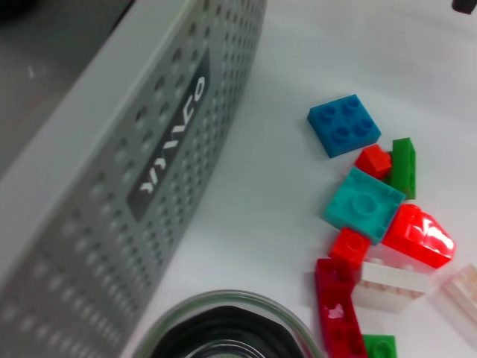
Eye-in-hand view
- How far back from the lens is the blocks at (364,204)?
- Around 238 mm
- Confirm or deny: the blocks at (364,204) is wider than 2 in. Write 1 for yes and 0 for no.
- 0
